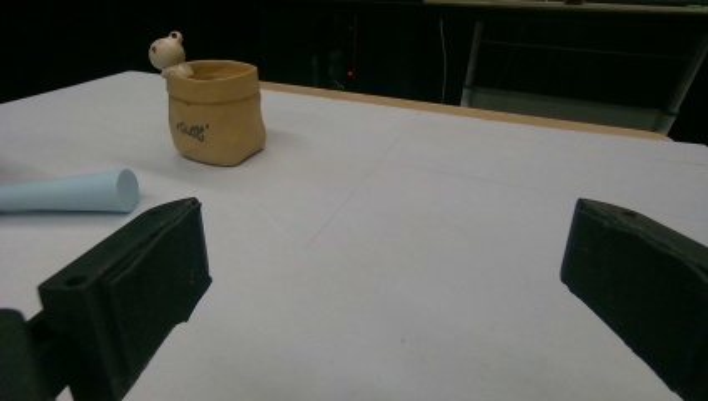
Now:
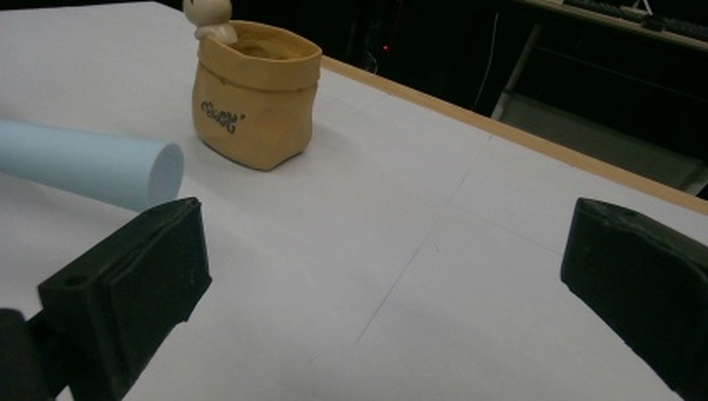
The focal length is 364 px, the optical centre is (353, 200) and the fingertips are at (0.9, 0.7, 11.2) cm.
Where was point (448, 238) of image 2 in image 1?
[378, 183]
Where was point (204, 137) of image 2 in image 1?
[183, 152]
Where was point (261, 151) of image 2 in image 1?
[226, 150]
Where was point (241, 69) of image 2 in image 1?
[198, 90]
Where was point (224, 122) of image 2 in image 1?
[195, 134]
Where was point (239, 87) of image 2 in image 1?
[200, 104]
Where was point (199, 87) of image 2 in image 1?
[172, 113]
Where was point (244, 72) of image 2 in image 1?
[201, 92]
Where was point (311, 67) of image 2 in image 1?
[250, 80]
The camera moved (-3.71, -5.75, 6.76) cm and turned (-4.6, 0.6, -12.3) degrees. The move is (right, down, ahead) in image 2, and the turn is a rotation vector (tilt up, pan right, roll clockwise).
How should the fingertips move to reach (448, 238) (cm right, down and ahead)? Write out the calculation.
Match in image 1: (378, 183)
Lens distortion: small
With the camera's turn undone = (378, 183) rotated by (4.6, -0.6, 12.3) degrees = (381, 159)
Shift in y = 159 − 238 = -79 px
Pixels from centre = 159 − 200 = -41 px
Depth = (focal length × move down − pixels from centre × move ahead) / shift = (364 × (-5.75) − (-41) × 6.76) / (-79) = (-2093 − (-277.16)) / (-79) = -1815.84 / (-79) = 23.0 cm
Right of the camera = (x − centre x) × depth / focal length = (448 − 353) × 23.0 / 364 = 6.0 cm
Down from the camera = (y − centre y) × depth / focal length = (238 − 200) × 23.0 / 364 = 2.4 cm
Offset = (right, down, depth) − fingertips = (6.0, 2.4, 23.0) − (0.9, 0.7, 11.2) = (5.1, 1.7, 11.8) cm
If I closed now, would that point be between the fingertips? no
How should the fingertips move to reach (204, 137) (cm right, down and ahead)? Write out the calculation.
Match in image 1: (183, 152)
Lens distortion: small
With the camera's turn undone = (183, 152) rotated by (4.6, -0.6, 12.3) degrees = (193, 85)
Shift in y = 85 − 137 = -52 px
Pixels from centre = 85 − 200 = -115 px
Depth = (focal length × move down − pixels from centre × move ahead) / shift = (364 × (-5.75) − (-115) × 6.76) / (-52) = (-2093 − (-777.4)) / (-52) = -1315.6 / (-52) = 25.3 cm
Right of the camera = (x − centre x) × depth / focal length = (204 − 353) × 25.3 / 364 = -10.4 cm
Down from the camera = (y − centre y) × depth / focal length = (137 − 200) × 25.3 / 364 = -4.4 cm
Offset = (right, down, depth) − fingertips = (-10.4, -4.4, 25.3) − (0.9, 0.7, 11.2) = (-11.3, -5.1, 14.1) cm
If I closed now, would that point be between the fingertips? no
